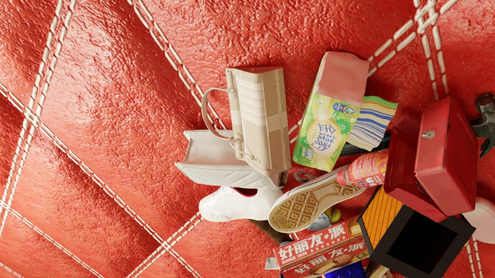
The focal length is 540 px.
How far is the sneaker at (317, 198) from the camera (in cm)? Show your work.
Edge pixels: (268, 217), (348, 167)
Physical size across the line of sight ≈ 19.7 cm
Size in pixels = √((348 − 268)² + (217 − 167)²) = 94 px
Depth = focal length × physical size ÷ size in pixels = 540 × 19.7 ÷ 94 = 113.2 cm
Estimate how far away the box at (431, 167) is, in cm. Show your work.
Edge pixels: (438, 100), (438, 221)
Physical size across the line of sight ≈ 19.6 cm
Size in pixels = 221 − 100 = 121 px
Depth = focal length × physical size ÷ size in pixels = 540 × 19.6 ÷ 121 = 87.5 cm
